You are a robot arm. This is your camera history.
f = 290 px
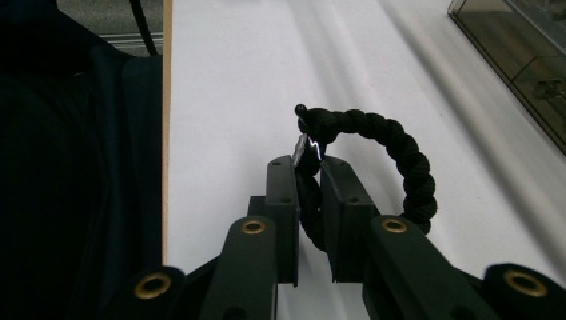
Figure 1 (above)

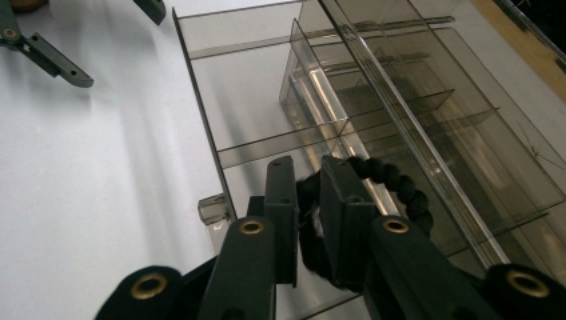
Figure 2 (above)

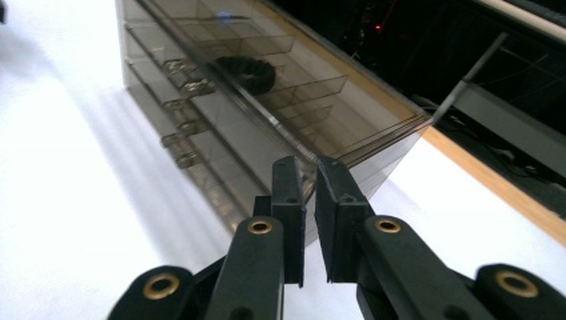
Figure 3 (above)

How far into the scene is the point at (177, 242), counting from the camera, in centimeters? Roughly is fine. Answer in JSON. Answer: {"estimate_cm": 20}
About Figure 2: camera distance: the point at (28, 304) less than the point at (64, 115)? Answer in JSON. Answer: {"estimate": true}
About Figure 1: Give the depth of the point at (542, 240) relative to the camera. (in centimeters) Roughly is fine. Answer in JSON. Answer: {"estimate_cm": 13}
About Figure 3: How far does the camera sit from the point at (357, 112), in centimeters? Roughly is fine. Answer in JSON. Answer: {"estimate_cm": 25}
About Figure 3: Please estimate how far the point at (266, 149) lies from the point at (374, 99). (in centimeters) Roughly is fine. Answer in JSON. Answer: {"estimate_cm": 13}
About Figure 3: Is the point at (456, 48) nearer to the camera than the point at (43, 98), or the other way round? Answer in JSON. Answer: {"estimate": "point at (43, 98)"}
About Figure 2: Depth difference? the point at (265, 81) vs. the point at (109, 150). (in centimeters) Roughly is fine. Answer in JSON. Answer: {"estimate_cm": 5}
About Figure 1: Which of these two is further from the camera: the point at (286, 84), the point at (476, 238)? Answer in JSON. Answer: {"estimate": "point at (286, 84)"}
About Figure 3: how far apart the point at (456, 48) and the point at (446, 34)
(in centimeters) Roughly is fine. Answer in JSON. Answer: {"estimate_cm": 10}
